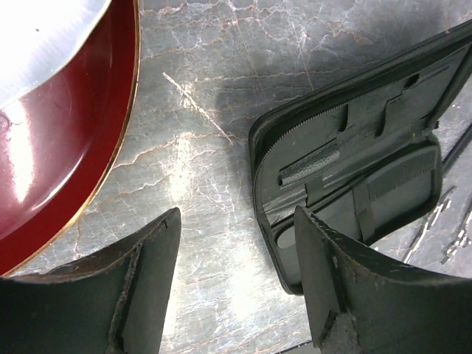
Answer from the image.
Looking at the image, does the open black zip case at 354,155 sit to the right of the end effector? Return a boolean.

true

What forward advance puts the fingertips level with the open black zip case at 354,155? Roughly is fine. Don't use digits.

one hundred two millimetres

